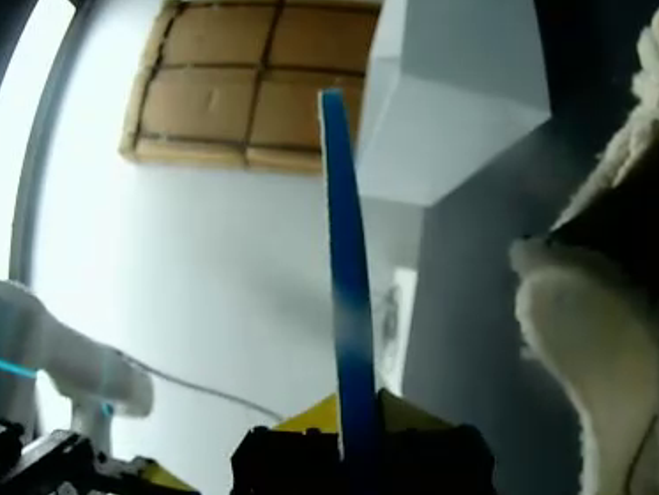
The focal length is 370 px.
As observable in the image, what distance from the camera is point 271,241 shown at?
148.6cm

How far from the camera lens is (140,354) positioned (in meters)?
1.474

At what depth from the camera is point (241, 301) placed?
58.28 inches

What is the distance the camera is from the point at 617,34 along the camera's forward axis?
0.558 ft

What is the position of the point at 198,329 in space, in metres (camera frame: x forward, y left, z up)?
(1.477, 0.550, -0.336)

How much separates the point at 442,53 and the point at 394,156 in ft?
0.568

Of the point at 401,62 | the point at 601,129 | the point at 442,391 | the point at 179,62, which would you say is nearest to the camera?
the point at 601,129

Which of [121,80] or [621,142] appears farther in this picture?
[121,80]

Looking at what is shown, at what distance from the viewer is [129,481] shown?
0.464 feet

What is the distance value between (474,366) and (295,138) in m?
1.177

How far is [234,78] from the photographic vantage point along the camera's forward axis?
139.8 cm

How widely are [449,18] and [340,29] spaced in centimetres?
131.8

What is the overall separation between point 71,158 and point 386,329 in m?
1.712

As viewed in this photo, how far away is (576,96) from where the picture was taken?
228 mm

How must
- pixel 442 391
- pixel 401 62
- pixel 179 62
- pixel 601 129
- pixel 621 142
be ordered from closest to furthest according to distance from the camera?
pixel 621 142, pixel 601 129, pixel 401 62, pixel 442 391, pixel 179 62

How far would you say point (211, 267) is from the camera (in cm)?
148.6

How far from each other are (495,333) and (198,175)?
1416mm

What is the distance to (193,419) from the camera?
4.737 feet

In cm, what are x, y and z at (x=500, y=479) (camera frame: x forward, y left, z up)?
(26.1, -14.8, -20.8)

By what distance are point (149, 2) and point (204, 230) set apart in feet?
4.372

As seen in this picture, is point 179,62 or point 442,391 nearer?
point 442,391

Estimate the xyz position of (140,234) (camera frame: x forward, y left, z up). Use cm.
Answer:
(149.4, 82.7, 6.3)

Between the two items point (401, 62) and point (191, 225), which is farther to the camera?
point (191, 225)
